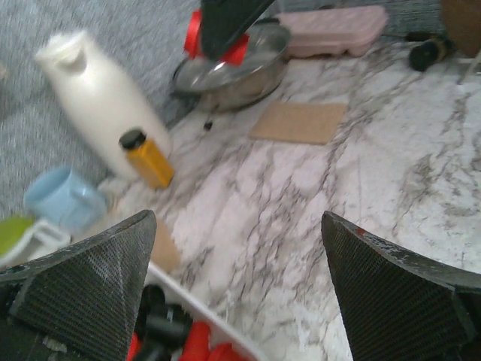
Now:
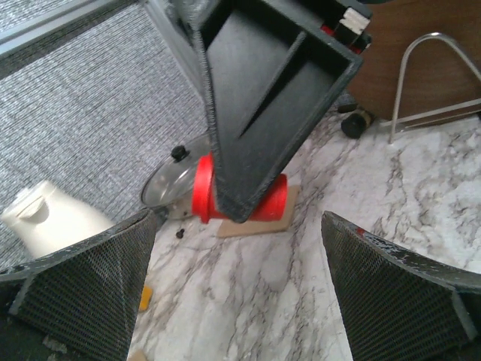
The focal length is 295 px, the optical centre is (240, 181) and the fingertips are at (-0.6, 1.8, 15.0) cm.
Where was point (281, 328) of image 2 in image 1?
[306, 229]
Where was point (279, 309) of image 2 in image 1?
[306, 213]
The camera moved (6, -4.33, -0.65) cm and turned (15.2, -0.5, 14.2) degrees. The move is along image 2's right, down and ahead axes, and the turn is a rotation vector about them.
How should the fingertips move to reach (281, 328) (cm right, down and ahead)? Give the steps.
Match in image 1: (306, 229)
Lens distortion: small
Without the rotation = (306, 229) rotated by (-15.2, 0.5, -14.2) degrees = (334, 294)
Shift in x = 334 - 281 = 53 px
Pixels from centre = 334 - 240 = 94 px
Depth = (focal length × move right - pixels from centre × move ahead) / shift = (295 × 6 - 94 × (-0.65)) / 53 = (1770 - (-61.1)) / 53 = 1831.1 / 53 = 34.5 cm
Right of the camera ≈ 4.9 cm
Down from the camera ≈ 17.3 cm
From the fingertips = (right, down, depth) - fingertips = (4.9, 17.3, 34.5) - (-0.6, 1.8, 15.0) = (5.5, 15.5, 19.5) cm
Between the fingers? no
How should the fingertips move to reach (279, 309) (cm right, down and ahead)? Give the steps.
Match in image 1: (306, 213)
Lens distortion: small
Without the rotation = (306, 213) rotated by (-15.2, 0.5, -14.2) degrees = (329, 277)
Shift in x = 329 - 279 = 50 px
Pixels from centre = 329 - 240 = 89 px
Depth = (focal length × move right - pixels from centre × move ahead) / shift = (295 × 6 - 89 × (-0.65)) / 50 = (1770 - (-57.85)) / 50 = 1827.85 / 50 = 36.6 cm
Right of the camera = (x - centre x) × depth / focal length = (279 - 240) × 36.6 / 295 = 4.8 cm
Down from the camera = (y - centre y) × depth / focal length = (309 - 181) × 36.6 / 295 = 15.9 cm
From the fingertips = (right, down, depth) - fingertips = (4.8, 15.9, 36.6) - (-0.6, 1.8, 15.0) = (5.4, 14.1, 21.6) cm
Between the fingers? no
